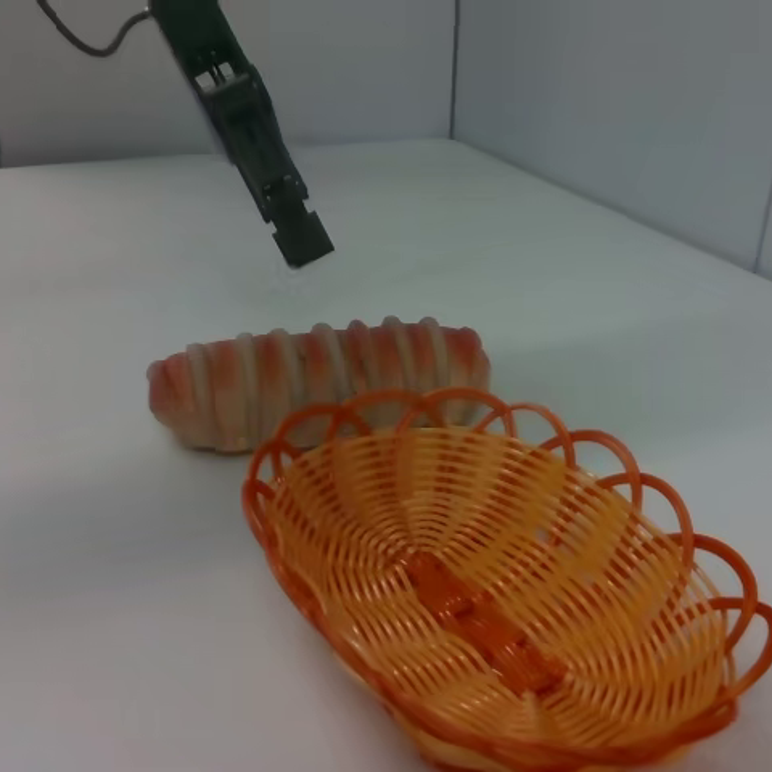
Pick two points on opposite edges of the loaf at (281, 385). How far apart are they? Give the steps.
Physical span: about 14.1 cm
Opposite edges: (151, 411), (483, 347)
Apparent span = sqrt((483 - 151)^2 + (411 - 347)^2) = 338 px
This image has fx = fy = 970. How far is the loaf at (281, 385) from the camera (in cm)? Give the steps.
Distance from the camera = focal length * physical span / apparent span = 970 * 14.1 / 338 = 40.5 cm
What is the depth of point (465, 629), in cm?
29.7
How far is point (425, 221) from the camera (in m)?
0.70
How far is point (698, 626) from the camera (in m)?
0.27
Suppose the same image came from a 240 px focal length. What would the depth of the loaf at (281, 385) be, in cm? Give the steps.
Distance from the camera = focal length * physical span / apparent span = 240 * 14.1 / 338 = 10.0 cm
